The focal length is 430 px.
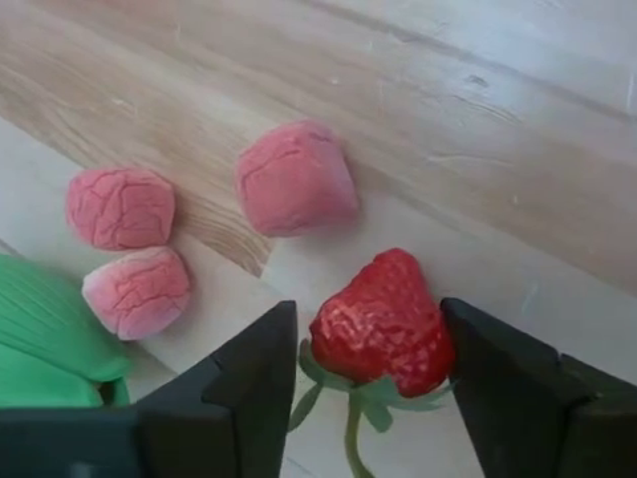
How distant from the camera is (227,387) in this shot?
2.51 inches

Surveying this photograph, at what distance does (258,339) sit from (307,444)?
0.062 meters

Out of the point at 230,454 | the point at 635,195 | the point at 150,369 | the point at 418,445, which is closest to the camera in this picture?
the point at 230,454

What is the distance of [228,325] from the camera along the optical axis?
0.135 metres

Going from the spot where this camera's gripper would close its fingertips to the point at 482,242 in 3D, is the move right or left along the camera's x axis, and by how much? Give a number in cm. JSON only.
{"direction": "right", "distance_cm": 2.7}

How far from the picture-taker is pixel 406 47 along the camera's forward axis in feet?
0.362

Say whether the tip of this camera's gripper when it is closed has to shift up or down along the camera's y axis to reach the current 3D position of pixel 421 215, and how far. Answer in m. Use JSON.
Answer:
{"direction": "up", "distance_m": 0.025}

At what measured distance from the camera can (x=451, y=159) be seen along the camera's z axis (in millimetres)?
108

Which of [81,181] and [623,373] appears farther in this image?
[81,181]

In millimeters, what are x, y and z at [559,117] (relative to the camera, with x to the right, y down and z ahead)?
(56, -28, 98)

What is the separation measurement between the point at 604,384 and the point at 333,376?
5.1 cm

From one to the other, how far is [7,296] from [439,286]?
0.125 metres

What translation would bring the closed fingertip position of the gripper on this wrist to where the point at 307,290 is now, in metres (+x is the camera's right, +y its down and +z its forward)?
(-0.017, -0.005, 0.016)

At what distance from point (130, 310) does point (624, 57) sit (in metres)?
0.137

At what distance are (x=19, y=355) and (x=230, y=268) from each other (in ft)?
0.203

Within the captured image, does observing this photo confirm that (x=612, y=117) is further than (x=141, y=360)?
No

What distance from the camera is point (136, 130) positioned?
14.4 cm

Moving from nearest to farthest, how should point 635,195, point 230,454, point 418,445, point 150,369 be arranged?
point 230,454 < point 635,195 < point 418,445 < point 150,369

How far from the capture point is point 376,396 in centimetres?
9.1

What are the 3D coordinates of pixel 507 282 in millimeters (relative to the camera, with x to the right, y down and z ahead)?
(46, 11, 104)

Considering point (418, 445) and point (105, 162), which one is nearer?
point (418, 445)

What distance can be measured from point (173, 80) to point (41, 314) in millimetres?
81

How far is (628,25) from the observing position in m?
0.092

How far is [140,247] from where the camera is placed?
12.7cm

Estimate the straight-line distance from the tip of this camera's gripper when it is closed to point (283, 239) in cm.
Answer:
3.5

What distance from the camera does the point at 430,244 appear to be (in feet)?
0.363

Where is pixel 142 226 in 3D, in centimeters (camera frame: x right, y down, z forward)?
(-5.1, -0.4, 12.6)
